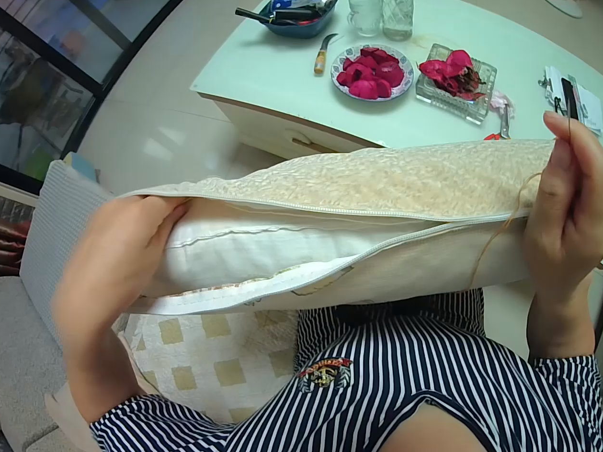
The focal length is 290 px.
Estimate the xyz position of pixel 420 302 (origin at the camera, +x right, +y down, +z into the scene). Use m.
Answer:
(0.221, 0.142, 0.500)

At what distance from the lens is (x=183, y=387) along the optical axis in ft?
2.003

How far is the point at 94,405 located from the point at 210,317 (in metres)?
0.442

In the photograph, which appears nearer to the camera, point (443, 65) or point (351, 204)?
point (351, 204)

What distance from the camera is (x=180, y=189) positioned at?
0.214 metres

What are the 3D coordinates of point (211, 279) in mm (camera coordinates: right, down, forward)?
(-75, 44, 235)

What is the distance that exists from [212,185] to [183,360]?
557mm

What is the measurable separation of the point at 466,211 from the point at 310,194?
0.363 ft

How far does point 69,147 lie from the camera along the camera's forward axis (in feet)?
5.166

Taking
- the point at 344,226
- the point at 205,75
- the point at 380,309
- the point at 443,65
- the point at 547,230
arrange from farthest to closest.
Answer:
1. the point at 205,75
2. the point at 443,65
3. the point at 380,309
4. the point at 344,226
5. the point at 547,230

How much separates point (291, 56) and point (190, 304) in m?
0.742

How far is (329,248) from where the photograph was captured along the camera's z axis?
207mm

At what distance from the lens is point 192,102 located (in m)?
1.907

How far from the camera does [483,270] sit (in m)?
0.193

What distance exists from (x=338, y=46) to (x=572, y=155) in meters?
0.765

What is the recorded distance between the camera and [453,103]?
1.836 ft

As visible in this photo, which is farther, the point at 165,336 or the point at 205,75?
the point at 205,75

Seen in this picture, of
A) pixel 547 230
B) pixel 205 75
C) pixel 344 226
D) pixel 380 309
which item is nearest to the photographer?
pixel 547 230

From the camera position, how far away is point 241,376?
598mm

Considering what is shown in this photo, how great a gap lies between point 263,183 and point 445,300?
0.444 meters

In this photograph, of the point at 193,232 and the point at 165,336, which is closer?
the point at 193,232

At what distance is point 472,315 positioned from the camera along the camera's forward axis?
47.9 centimetres

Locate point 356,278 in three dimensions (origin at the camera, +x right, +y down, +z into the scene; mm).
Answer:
(40, 38, 209)
